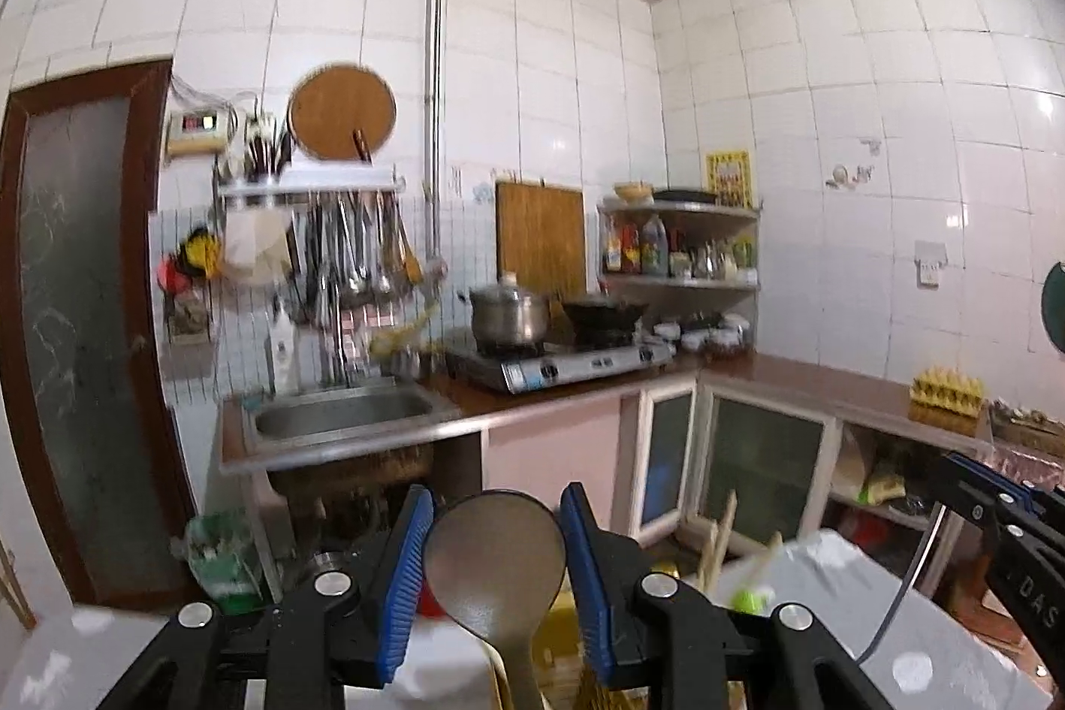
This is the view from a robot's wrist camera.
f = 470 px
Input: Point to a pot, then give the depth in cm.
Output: <506, 316>, 133.6 cm
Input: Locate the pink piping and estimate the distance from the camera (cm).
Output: I'd need a view that shows the pink piping, and this one doesn't.
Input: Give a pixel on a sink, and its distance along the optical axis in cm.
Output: <345, 418>, 112.8 cm
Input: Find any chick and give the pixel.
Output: I can't spot any chick.
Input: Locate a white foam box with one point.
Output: I can't answer that: there isn't a white foam box in the photo.
